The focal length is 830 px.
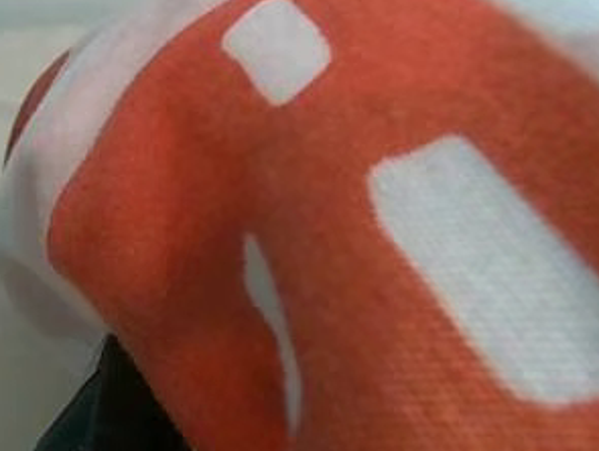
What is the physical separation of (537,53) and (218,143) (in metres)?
0.03

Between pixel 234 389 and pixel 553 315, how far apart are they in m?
0.03

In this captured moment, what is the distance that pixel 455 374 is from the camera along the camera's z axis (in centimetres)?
5.8

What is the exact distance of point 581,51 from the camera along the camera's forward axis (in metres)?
0.06

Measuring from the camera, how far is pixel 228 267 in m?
0.07

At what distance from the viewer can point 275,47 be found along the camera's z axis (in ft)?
0.24

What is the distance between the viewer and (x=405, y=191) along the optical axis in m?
0.06

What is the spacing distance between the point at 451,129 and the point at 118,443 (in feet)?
0.13

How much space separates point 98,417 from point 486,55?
46 mm

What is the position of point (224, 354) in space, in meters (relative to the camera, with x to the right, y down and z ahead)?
(-0.006, 0.011, 0.069)

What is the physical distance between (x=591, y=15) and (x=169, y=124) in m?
0.04

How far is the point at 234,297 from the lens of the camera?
68 mm

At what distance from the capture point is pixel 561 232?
0.196ft

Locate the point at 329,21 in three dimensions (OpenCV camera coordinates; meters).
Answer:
(0.002, -0.017, 0.070)

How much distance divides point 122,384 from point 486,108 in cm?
4.1

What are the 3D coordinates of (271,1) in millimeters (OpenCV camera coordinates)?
(-3, -21, 75)

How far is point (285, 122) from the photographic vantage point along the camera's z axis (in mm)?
67

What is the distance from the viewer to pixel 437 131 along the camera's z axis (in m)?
0.06
